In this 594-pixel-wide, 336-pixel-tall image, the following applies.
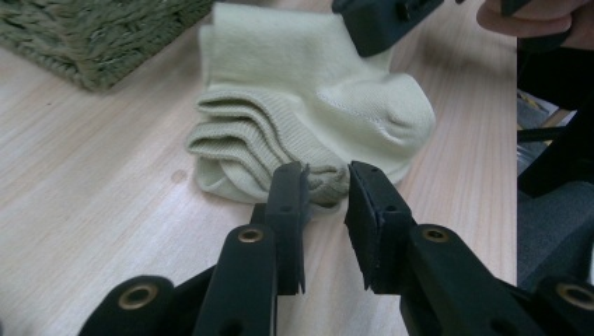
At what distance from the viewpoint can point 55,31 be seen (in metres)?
0.106

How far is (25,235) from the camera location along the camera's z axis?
98 millimetres

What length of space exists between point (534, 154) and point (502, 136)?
4.275 feet

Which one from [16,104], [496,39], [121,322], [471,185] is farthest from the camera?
[496,39]

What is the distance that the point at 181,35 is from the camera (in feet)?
0.530

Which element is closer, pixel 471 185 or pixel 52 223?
pixel 52 223

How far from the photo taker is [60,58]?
0.121m

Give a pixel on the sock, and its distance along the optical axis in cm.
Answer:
(308, 90), 10.5 cm

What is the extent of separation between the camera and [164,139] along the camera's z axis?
5.05 inches

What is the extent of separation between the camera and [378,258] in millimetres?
72

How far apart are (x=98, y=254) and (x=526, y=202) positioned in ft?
0.903

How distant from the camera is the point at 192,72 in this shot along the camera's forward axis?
151mm

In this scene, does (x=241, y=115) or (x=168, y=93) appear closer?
(x=241, y=115)

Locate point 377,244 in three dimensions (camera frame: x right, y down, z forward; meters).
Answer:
(0.019, 0.018, 0.071)

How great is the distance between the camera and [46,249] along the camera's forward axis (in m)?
0.097

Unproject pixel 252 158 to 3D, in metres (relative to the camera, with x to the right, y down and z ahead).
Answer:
(-0.015, -0.003, 0.101)

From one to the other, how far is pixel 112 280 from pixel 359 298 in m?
0.086

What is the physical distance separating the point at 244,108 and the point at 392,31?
2.35 inches
